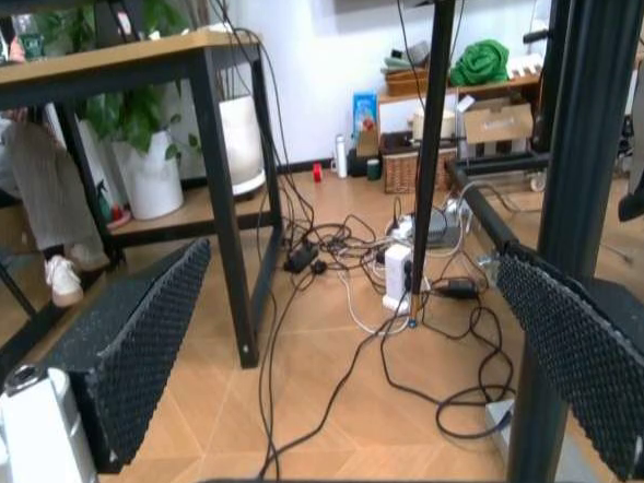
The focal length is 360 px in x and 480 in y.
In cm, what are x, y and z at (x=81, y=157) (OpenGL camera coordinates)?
(-112.8, 29.4, -167.7)

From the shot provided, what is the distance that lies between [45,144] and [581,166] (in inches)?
68.48

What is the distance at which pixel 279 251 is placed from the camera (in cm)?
165.6

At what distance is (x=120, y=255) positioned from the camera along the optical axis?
1.895 metres

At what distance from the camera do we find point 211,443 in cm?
94.3

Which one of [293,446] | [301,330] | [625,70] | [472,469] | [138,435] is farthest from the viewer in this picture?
[301,330]

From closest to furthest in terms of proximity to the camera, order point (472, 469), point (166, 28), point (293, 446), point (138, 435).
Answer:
point (138, 435) < point (472, 469) < point (293, 446) < point (166, 28)

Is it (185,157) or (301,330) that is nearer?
(301,330)

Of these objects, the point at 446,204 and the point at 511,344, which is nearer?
the point at 511,344

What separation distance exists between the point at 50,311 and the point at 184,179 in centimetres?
150.2

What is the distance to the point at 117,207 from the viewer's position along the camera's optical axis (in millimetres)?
2468

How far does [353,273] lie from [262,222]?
0.535 m

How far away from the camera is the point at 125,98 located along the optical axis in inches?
84.48

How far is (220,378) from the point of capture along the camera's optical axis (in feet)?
3.710

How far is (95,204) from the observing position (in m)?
1.773

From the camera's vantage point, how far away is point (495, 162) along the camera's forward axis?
1920mm

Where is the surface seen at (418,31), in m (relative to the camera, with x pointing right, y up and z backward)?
(0.664, 1.078, -2.421)

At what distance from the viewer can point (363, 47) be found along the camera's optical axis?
249.1 centimetres

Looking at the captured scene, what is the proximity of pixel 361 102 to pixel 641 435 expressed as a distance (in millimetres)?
2445

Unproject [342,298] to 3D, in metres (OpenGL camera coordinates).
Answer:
(0.084, -0.167, -1.372)

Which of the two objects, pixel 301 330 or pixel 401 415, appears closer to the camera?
pixel 401 415

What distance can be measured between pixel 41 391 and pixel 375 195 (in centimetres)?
216.9

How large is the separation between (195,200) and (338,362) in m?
1.831
